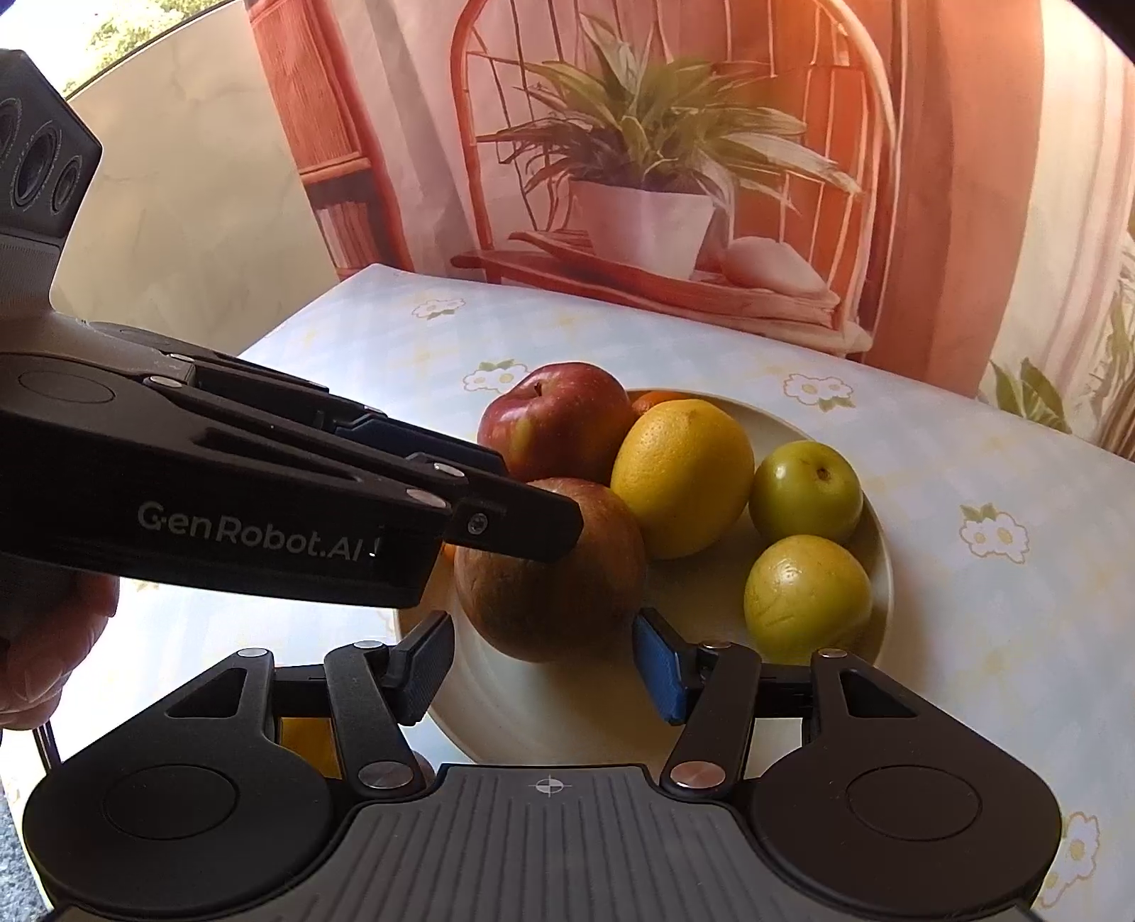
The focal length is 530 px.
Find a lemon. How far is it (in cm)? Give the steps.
Position in the image: (683, 465)
Edges: (649, 409), (721, 535)
Apparent size = √((721 - 649)² + (535 - 409)²) = 145 px
Real size ≈ 5.5 cm
Distance from the camera = focal length · real size / apparent size = 530 · 5.5 / 145 = 20.1 cm
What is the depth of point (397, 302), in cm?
45.7
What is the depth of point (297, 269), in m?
0.87
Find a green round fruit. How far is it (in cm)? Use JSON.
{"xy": [806, 590], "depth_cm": 15.6}
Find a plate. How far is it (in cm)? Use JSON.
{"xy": [506, 712], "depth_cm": 18.6}
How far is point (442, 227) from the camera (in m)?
0.56
